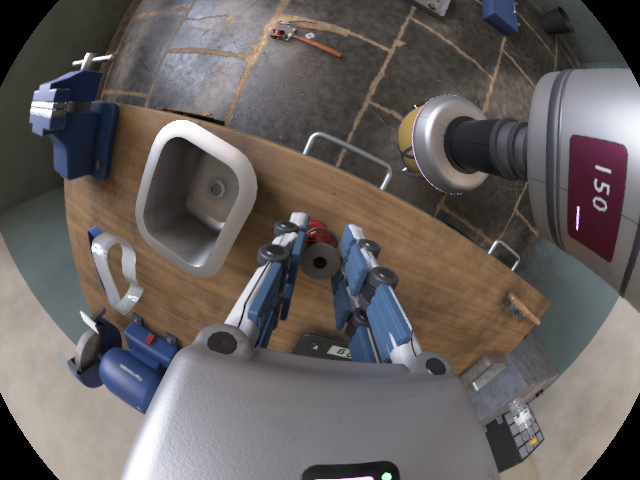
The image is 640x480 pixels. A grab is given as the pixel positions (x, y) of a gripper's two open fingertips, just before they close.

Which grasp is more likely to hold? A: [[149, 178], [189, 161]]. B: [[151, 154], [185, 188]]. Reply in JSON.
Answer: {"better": "B", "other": "off_balance"}

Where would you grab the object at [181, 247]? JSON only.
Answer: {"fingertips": [[221, 214], [260, 226]]}

